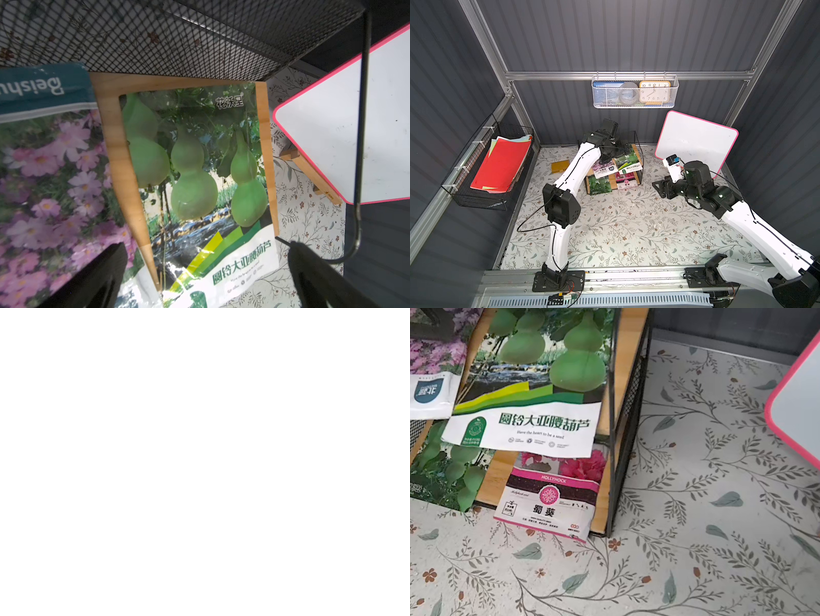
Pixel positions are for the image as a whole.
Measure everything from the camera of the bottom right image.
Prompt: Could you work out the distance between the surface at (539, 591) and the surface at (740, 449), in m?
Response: ~0.283 m

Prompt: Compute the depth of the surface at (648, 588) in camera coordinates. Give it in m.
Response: ~0.353 m

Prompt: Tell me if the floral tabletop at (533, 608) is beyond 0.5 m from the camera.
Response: no

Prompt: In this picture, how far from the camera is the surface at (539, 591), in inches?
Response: ~13.5 in

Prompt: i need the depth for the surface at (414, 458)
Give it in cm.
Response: ~41.1 cm

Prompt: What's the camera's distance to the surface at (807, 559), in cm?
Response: ~37.9 cm

